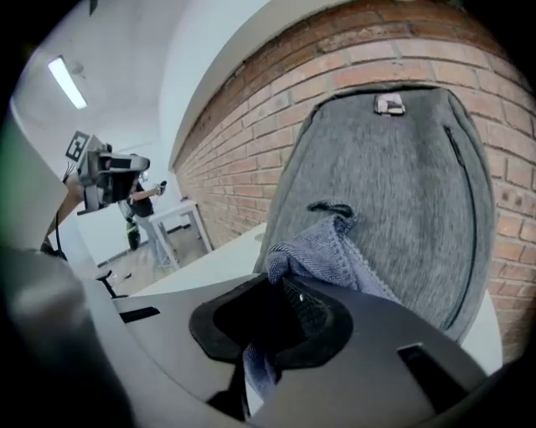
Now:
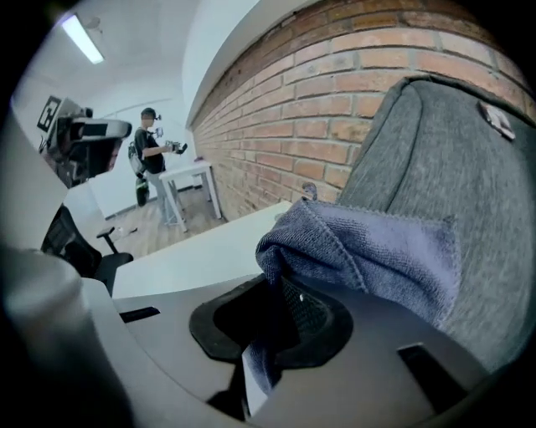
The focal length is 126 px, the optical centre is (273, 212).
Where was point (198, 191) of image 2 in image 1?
[187, 231]
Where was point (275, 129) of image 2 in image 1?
[244, 165]
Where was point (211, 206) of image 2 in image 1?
[201, 242]
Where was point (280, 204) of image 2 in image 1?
[260, 226]
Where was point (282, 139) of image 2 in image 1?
[251, 172]
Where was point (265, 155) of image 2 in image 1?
[240, 187]
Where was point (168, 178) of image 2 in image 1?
[157, 220]
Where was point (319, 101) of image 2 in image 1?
[270, 138]
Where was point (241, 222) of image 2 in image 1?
[230, 246]
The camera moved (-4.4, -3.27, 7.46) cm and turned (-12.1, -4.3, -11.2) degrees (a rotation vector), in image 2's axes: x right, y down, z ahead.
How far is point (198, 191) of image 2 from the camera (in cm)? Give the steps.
In image 1: (187, 231)
Lens distortion: too large to triangulate
Depth ≈ 263.0 cm
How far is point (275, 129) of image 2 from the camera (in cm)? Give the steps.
In image 1: (244, 165)
Lens distortion: too large to triangulate
Depth ≈ 41.1 cm
